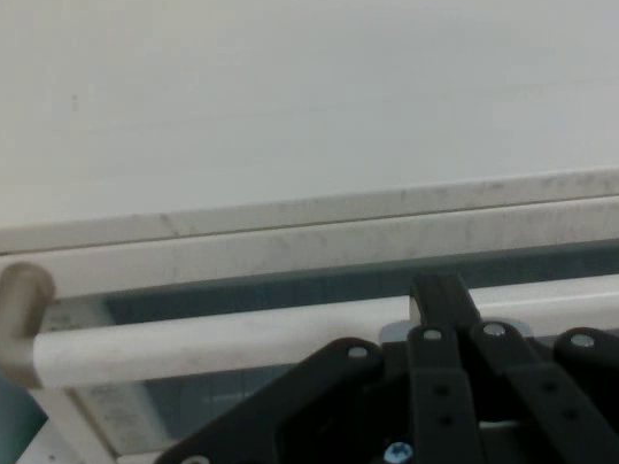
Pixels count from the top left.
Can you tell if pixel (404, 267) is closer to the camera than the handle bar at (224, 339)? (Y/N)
N
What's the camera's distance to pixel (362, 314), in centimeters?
26.6 centimeters
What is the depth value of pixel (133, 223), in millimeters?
281 millimeters
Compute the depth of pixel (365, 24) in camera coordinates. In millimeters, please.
348 millimeters
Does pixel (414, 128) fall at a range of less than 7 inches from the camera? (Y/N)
N
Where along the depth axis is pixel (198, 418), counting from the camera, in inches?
17.1 inches
